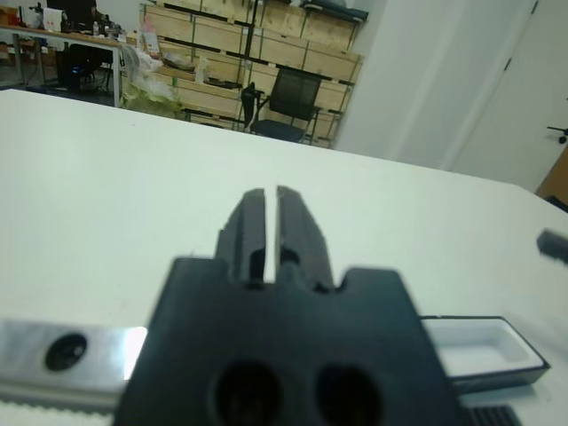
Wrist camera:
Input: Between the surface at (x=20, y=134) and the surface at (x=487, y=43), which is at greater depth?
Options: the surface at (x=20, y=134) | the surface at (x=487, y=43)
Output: the surface at (x=487, y=43)
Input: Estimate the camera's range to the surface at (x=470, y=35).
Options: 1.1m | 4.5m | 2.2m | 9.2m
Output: 2.2m
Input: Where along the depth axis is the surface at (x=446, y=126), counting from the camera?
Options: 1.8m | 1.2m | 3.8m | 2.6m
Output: 2.6m
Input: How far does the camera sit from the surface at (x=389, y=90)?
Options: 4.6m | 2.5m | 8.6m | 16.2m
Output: 2.5m
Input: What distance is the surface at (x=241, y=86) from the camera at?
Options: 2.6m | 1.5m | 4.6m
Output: 2.6m
